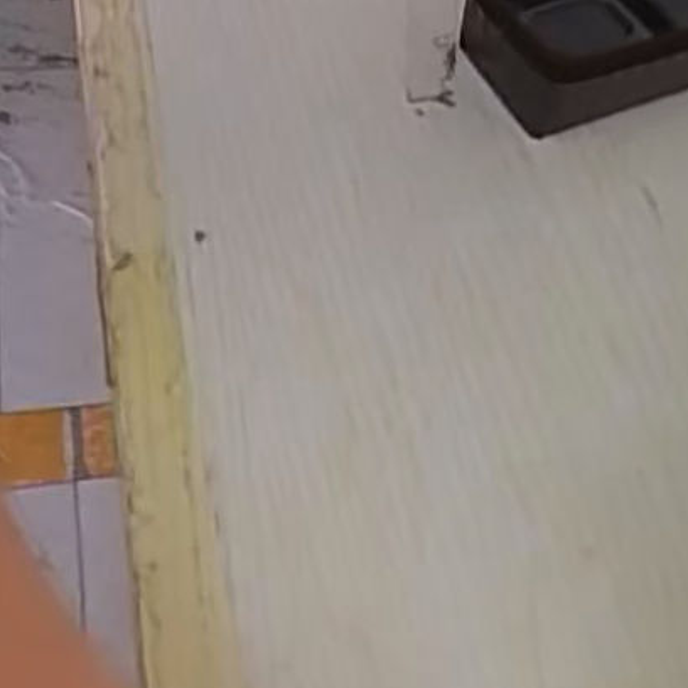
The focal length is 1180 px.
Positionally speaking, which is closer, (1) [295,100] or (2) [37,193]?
(1) [295,100]

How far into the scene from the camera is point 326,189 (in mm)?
344

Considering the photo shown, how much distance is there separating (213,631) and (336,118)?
0.531 feet

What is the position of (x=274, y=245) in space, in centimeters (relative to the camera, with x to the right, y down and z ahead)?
(-2.0, -2.8, 33.3)

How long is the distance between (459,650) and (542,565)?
0.030 metres

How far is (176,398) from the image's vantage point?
30.2 centimetres

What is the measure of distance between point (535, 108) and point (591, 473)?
0.399ft

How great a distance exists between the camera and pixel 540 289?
0.335 m

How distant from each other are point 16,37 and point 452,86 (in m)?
1.110

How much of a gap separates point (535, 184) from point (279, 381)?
108 mm

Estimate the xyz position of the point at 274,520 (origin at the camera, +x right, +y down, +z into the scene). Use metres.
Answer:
(-0.017, 0.042, 0.289)

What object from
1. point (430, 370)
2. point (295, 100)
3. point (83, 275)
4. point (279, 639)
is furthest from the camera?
point (83, 275)

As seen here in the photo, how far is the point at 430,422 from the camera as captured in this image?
1.010ft

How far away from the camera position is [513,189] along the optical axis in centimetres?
35.6

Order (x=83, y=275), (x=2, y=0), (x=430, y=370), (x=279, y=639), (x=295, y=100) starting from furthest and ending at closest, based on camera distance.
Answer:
1. (x=2, y=0)
2. (x=83, y=275)
3. (x=295, y=100)
4. (x=430, y=370)
5. (x=279, y=639)

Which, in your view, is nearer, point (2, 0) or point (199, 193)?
point (199, 193)

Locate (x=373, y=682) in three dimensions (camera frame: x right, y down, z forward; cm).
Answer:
(0.7, 7.4, 26.9)

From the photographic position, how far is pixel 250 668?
268 millimetres

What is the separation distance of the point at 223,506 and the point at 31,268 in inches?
40.14

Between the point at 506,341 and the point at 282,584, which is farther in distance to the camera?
the point at 506,341

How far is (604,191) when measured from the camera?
363 mm

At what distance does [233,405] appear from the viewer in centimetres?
30.4

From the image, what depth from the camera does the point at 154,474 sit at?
11.39 inches
